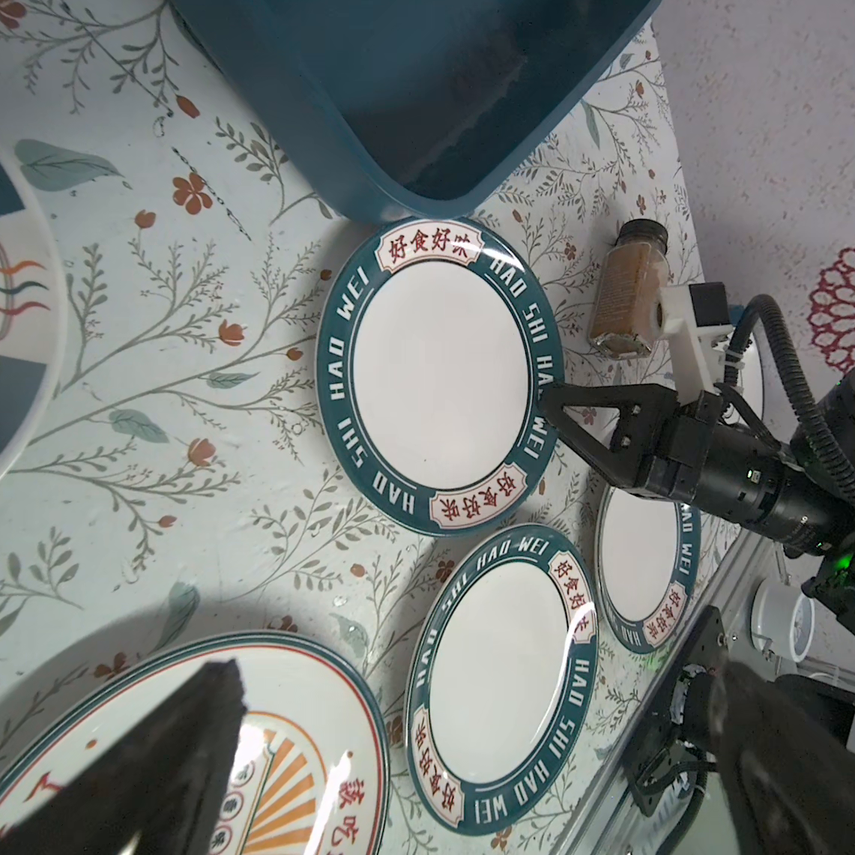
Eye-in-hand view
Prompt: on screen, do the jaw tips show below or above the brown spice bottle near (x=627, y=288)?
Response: In the shot, the jaw tips are below the brown spice bottle near (x=627, y=288).

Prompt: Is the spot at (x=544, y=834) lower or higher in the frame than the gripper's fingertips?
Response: In the frame, the spot at (x=544, y=834) appears lower than the gripper's fingertips.

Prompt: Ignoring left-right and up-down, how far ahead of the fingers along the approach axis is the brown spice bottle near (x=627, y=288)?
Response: 34.3 centimeters in the pointing direction.

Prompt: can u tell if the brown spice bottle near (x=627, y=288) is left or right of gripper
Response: Right, that's it.

